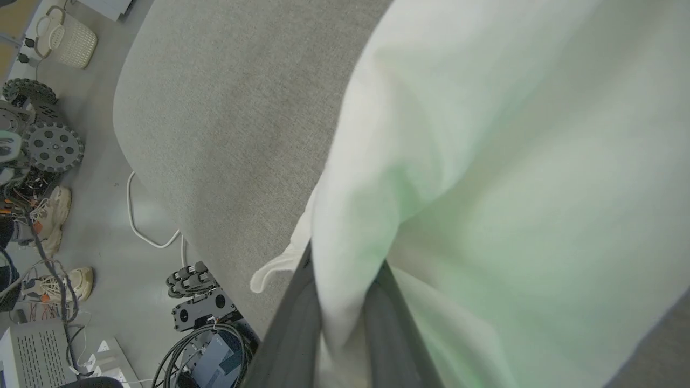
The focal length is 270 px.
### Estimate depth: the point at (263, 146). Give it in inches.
8.7 inches or so.

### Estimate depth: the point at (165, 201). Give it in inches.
12.0 inches or so.

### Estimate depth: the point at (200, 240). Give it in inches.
10.2 inches or so.

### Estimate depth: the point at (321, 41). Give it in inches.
8.1 inches or so.

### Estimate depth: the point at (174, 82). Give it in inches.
12.8 inches or so.

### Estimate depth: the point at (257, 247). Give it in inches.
8.4 inches or so.

